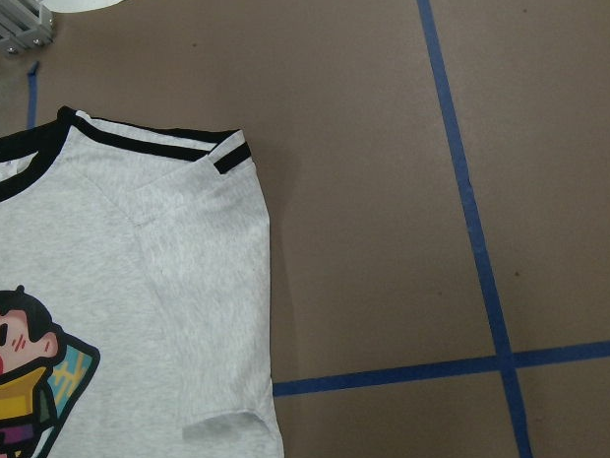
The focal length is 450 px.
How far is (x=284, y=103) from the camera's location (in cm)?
40.1

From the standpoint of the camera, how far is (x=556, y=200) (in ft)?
1.073

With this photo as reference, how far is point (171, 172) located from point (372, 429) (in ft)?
0.875

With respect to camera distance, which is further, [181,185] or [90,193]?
[90,193]

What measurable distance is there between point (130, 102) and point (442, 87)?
29.1 centimetres

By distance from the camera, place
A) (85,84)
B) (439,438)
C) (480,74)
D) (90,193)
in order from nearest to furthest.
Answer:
(439,438) < (480,74) < (90,193) < (85,84)

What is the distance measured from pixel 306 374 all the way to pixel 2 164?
37.1 centimetres

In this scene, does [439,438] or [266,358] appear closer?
[439,438]

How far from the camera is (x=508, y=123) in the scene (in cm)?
34.9

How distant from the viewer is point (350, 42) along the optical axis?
1.315 feet

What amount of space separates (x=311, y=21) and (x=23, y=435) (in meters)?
0.438

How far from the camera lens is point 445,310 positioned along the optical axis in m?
0.327

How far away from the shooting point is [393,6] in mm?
399

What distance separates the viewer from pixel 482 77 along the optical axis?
0.363 meters

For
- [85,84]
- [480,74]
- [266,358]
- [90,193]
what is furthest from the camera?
[85,84]

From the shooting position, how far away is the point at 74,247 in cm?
41.5

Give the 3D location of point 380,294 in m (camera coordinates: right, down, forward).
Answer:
(0.056, 0.049, 0.341)

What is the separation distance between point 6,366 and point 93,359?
0.090 m

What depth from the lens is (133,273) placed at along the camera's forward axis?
39.5 cm

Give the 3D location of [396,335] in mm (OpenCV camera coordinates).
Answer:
(67, 77, 331)

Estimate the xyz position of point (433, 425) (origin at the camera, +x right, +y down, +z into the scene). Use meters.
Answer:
(0.088, 0.135, 0.311)

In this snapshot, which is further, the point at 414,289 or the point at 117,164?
the point at 117,164
